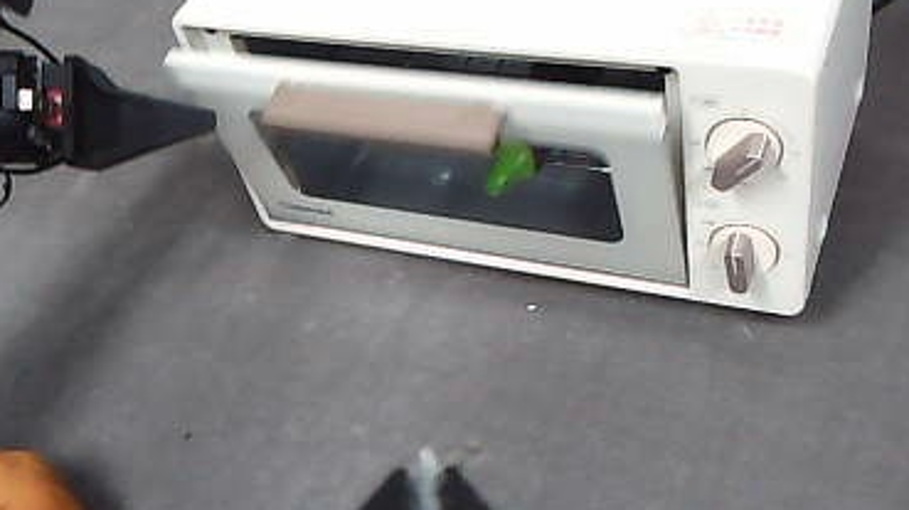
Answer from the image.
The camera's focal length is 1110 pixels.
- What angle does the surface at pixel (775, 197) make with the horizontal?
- About 89 deg
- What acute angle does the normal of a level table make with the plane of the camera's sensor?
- About 47 deg
